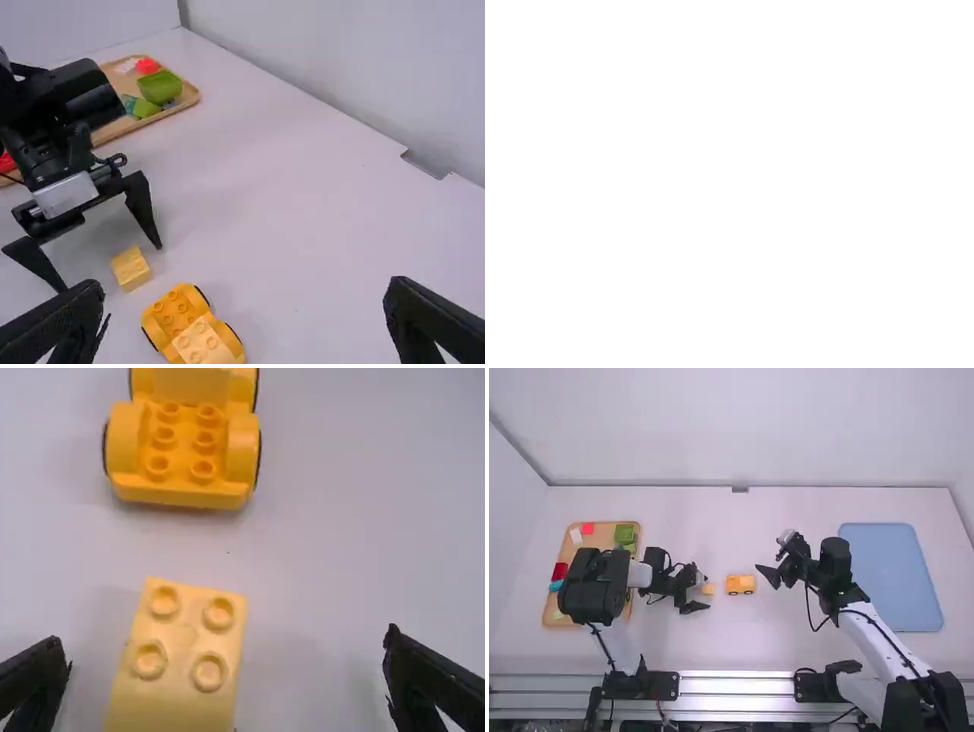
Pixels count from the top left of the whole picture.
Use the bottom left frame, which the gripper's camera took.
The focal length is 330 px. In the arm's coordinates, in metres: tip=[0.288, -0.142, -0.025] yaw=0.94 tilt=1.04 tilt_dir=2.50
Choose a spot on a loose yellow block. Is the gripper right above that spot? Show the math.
Loose yellow block: at (182, 651)
Where the gripper would land: (226, 652)
Offset right in the picture ≈ -0.012 m
Offset up in the picture ≈ -0.002 m
Picture right, in the arm's axes = (cos(yaw), sin(yaw)) = (cos(0.94), sin(0.94)) = (0.590, 0.808)
Picture up, in the arm's axes = (-sin(yaw), cos(yaw)) = (-0.808, 0.590)
Move = offset right × picture right + offset up × picture up = -0.012 × (0.590, 0.808) + (-0.002) × (-0.808, 0.590) = (-0.005, -0.011) m
Target = tip + move = (0.288, -0.142) + (-0.005, -0.011) = (0.283, -0.153) m
Length of the move = √((-0.005)² + (-0.011)²) = 0.012 m
Lined up (within 0.02 m)? 0.012 < 0.02, so yes
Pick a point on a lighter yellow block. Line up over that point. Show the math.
Lighter yellow block: at (190, 382)
Where the gripper would land: (226, 652)
Offset right in the picture ≈ -0.014 m
Offset up in the picture ≈ 0.101 m
Picture right, in the arm's axes = (cos(yaw), sin(yaw)) = (cos(0.94), sin(0.94)) = (0.590, 0.808)
Picture up, in the arm's axes = (-sin(yaw), cos(yaw)) = (-0.808, 0.590)
Move = offset right × picture right + offset up × picture up = -0.014 × (0.590, 0.808) + 0.101 × (-0.808, 0.590) = (-0.090, 0.048) m
Target = tip + move = (0.288, -0.142) + (-0.090, 0.048) = (0.198, -0.094) m
Length of the move = √((-0.090)² + 0.048²) = 0.102 m
Lined up before the move (within 0.02 m)? 0.102 ≥ 0.02, so no
